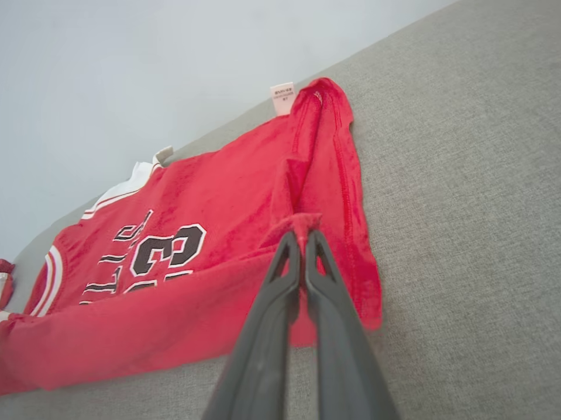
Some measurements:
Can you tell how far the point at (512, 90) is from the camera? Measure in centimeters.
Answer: 19.6 cm
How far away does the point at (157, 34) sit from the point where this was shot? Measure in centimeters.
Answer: 55.9 cm
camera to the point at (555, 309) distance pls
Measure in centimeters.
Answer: 11.2 cm
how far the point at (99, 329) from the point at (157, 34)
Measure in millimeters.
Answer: 545 mm
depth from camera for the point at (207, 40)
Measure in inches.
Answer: 22.1 in
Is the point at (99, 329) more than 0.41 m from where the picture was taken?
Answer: no
